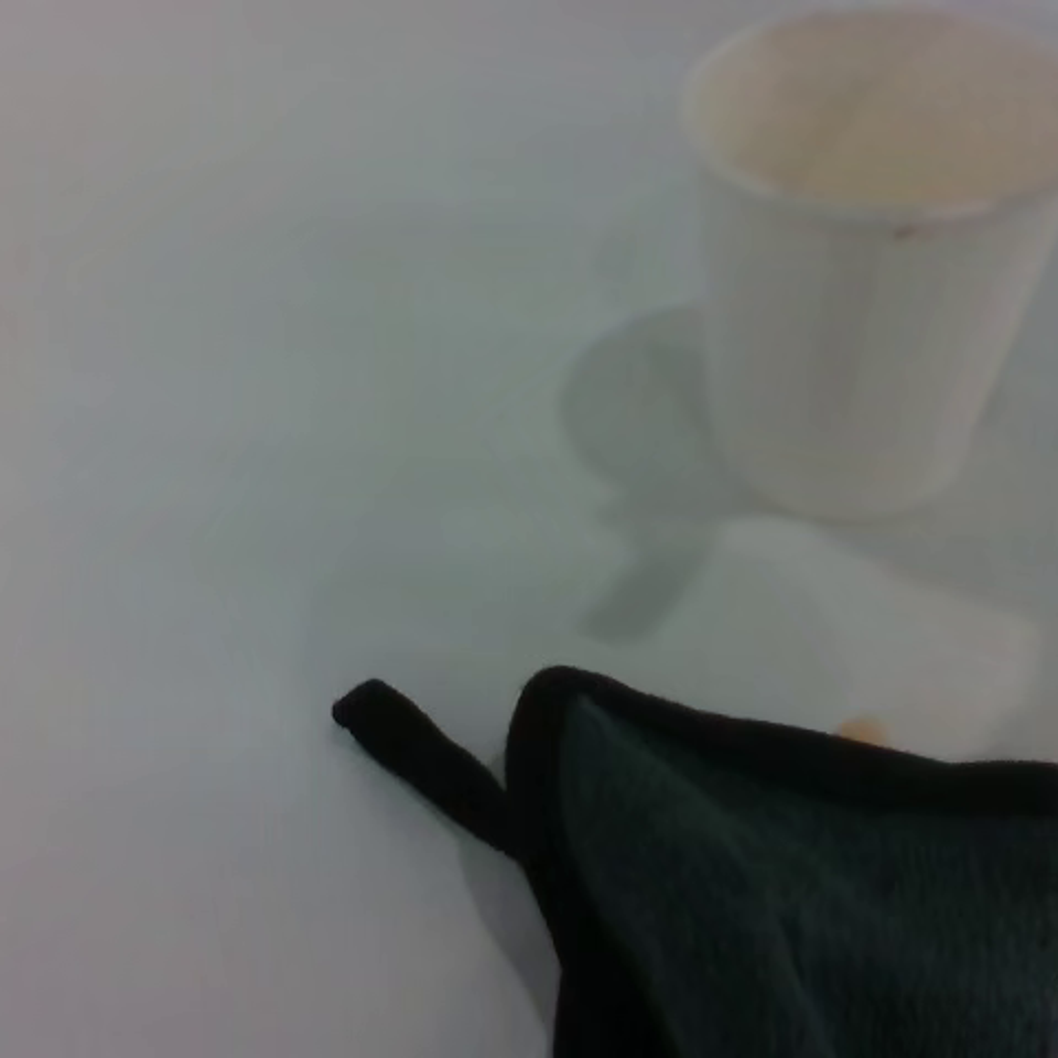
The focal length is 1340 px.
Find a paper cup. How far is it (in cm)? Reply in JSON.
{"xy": [889, 252], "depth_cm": 22.0}
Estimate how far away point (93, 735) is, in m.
0.259
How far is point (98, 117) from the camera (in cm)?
41.9
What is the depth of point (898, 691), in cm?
25.4
